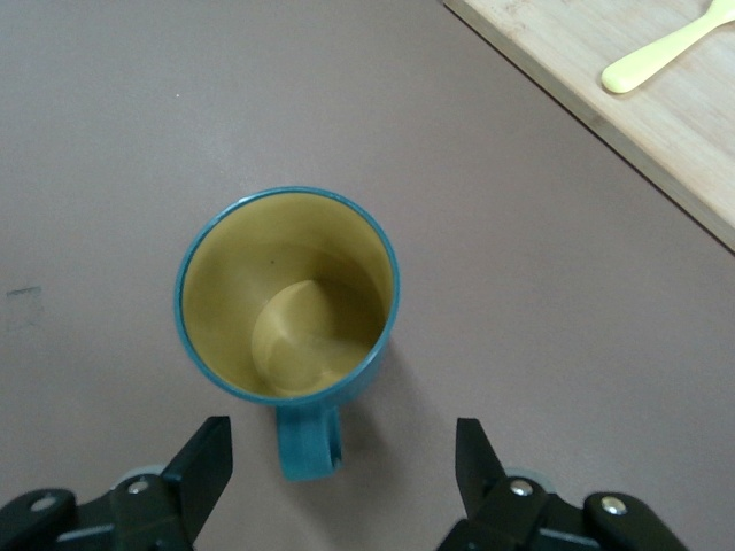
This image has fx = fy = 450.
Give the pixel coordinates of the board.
(644, 126)
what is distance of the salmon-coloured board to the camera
No salmon-coloured board in view, so I can't say.
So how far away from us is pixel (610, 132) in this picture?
About 0.290 m
